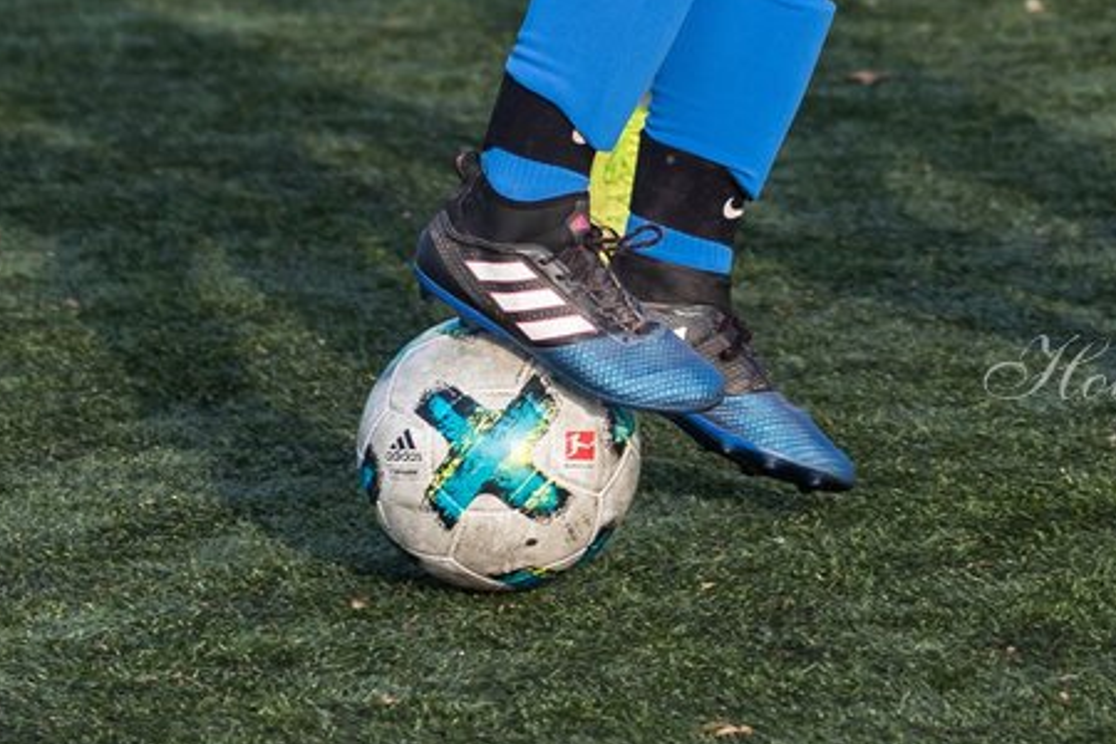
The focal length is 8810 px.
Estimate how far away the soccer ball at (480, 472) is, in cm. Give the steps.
Edge pixels: (366, 401), (608, 539)
Actual size ≈ 25.5 cm
Size in the image = √((608 − 366)² + (539 − 401)²) = 279 px
Depth = focal length × actual size ÷ size in the image = 8810 × 25.5 ÷ 279 = 805.2 cm
